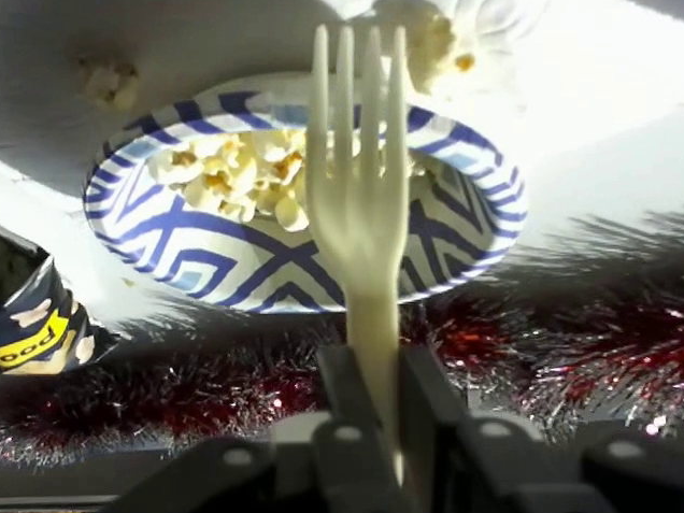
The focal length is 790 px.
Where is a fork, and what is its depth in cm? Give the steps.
Pixel: (355, 187)
Edges: (318, 251), (402, 253)
Span in pixels = √((402 - 318)² + (253 - 251)²) = 84 px
Actual span ≈ 1.9 cm
Depth = focal length · actual span / span in pixels = 790 · 1.9 / 84 = 17.9 cm
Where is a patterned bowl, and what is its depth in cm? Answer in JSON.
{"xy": [245, 266], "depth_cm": 33.2}
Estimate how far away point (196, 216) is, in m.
0.311
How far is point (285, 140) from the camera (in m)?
0.264
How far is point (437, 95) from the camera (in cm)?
25.6
